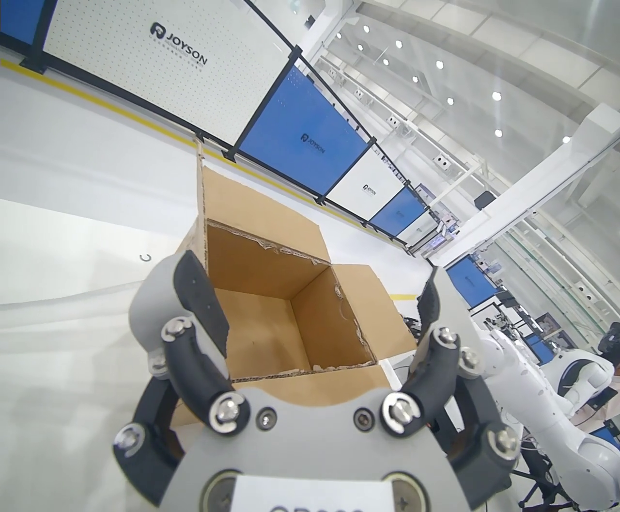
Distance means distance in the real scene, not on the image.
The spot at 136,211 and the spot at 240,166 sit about 1.4 metres from each other.
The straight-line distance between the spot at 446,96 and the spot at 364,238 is 4.9 metres.
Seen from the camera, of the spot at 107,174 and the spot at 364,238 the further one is the spot at 364,238.
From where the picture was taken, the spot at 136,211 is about 1.2 metres away.
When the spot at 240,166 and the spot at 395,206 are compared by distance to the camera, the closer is the spot at 240,166.
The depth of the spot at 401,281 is 3.8 metres.
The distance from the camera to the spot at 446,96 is 5.7 metres.
